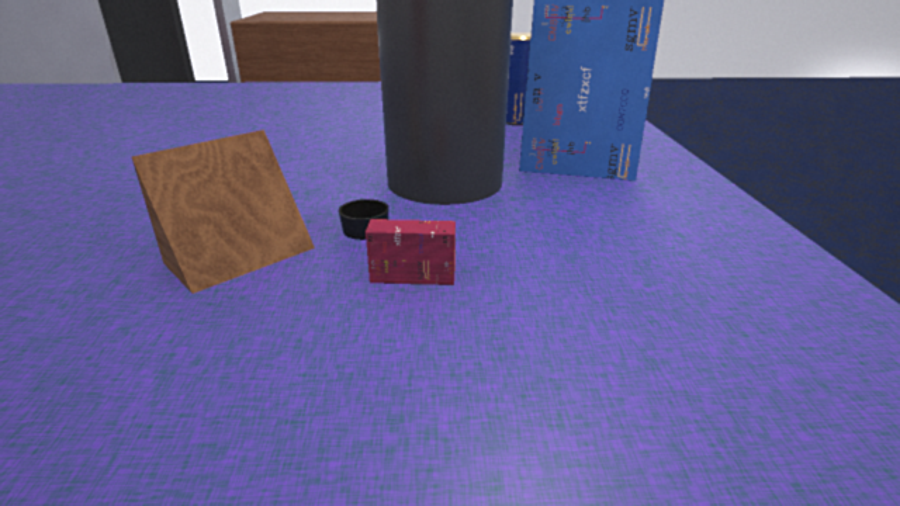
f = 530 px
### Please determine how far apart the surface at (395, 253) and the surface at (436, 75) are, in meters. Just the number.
0.195

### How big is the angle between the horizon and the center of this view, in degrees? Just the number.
29

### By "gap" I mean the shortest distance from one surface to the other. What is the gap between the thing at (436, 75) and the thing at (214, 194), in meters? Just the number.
0.132

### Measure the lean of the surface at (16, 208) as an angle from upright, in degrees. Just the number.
90

